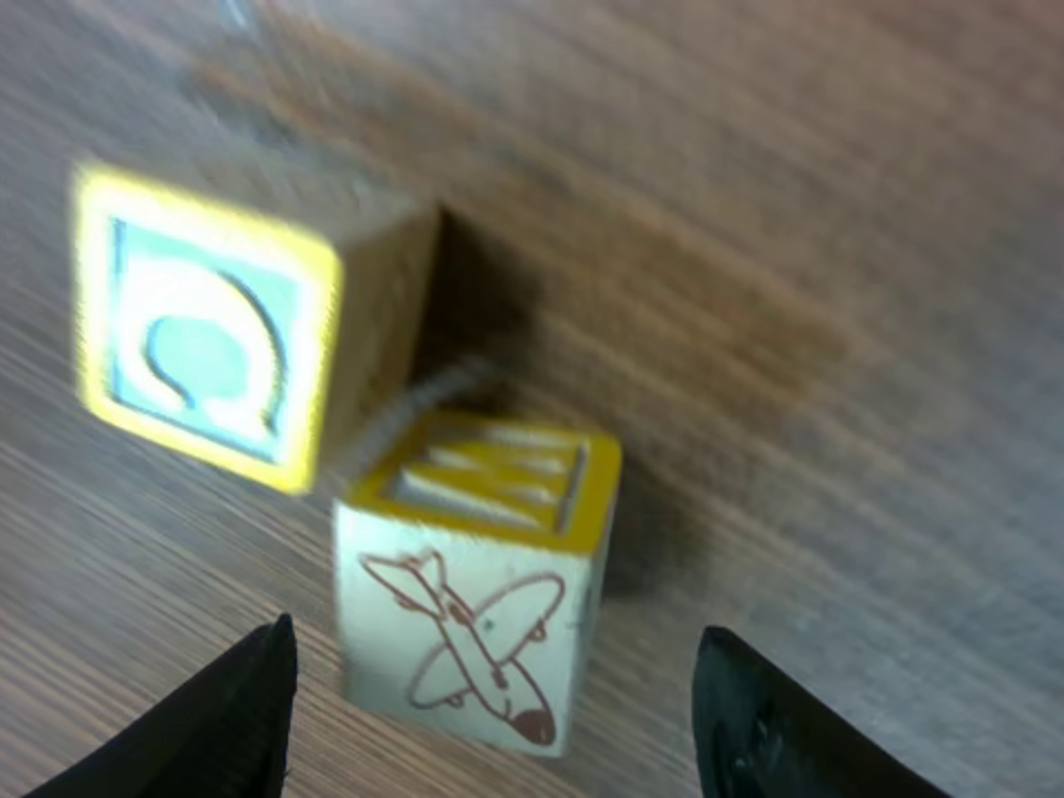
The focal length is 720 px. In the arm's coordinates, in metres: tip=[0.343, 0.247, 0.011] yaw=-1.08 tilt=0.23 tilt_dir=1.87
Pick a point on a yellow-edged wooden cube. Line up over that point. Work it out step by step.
Yellow-edged wooden cube: at (473, 519)
Where the gripper would land: (492, 660)
Offset right in the image ≈ -0.001 m
Offset up in the image ≈ 0.026 m
Image right, in the arm's axes = (cos(yaw), sin(yaw)) = (cos(-1.08), sin(-1.08)) = (0.471, -0.882)
Image up, in the arm's axes = (-sin(yaw), cos(yaw)) = (0.882, 0.471)
Move = offset right × image right + offset up × image up = -0.001 × (0.471, -0.882) + 0.026 × (0.882, 0.471) = (0.022, 0.013) m
Goal = tip + move = (0.343, 0.247) + (0.022, 0.013) = (0.365, 0.260) m
Distance to move = √(0.022² + 0.013²) = 0.026 m
Lined up before the move (within 0.02 m)? 0.026 ≥ 0.02, so no
